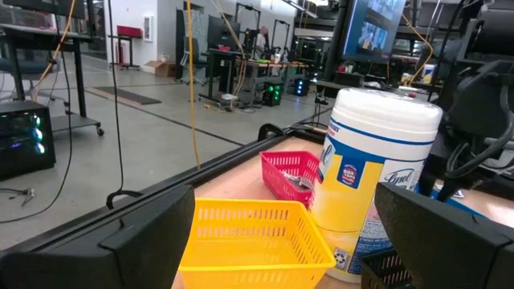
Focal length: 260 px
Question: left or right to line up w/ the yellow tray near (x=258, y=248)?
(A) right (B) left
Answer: (B) left

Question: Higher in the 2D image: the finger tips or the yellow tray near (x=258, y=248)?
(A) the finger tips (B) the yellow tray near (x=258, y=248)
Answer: (A) the finger tips

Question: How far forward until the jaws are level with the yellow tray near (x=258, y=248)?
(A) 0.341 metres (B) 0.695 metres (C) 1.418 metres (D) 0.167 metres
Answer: (D) 0.167 metres

